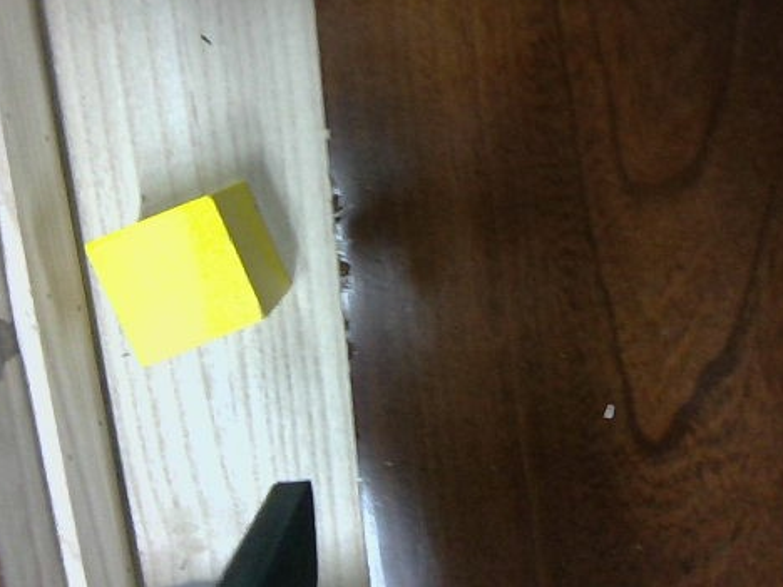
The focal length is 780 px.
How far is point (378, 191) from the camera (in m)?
0.241
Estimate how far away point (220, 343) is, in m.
0.335
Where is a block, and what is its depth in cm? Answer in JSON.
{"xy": [193, 273], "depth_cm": 27.9}
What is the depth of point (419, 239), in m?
0.245
